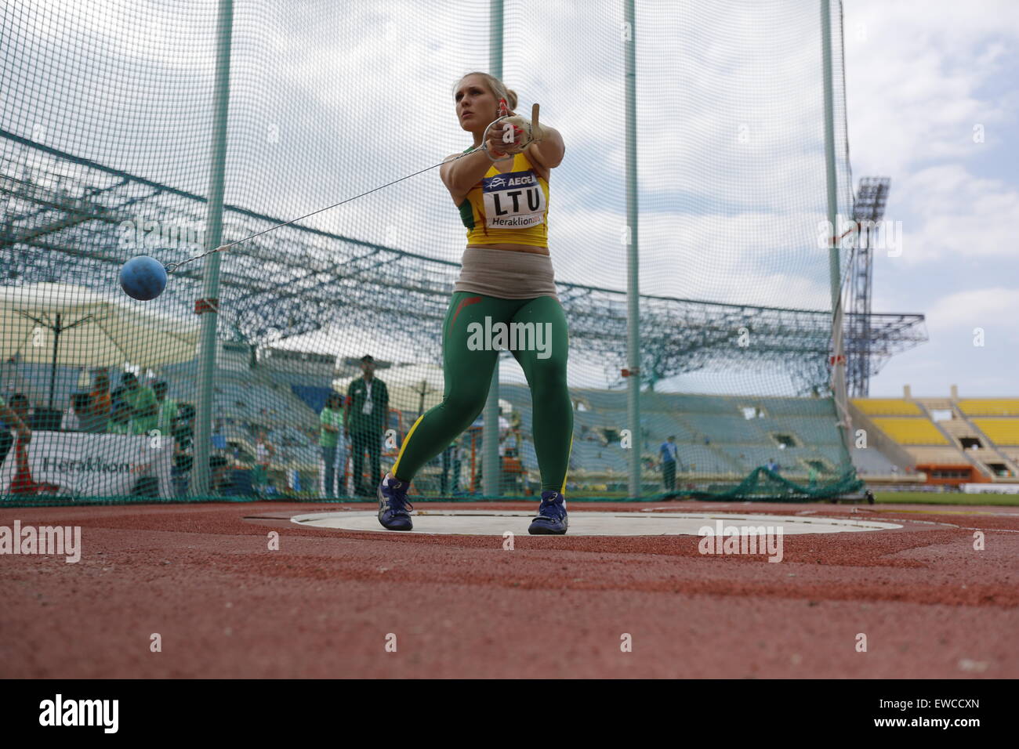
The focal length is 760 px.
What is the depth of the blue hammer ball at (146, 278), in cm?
316.2
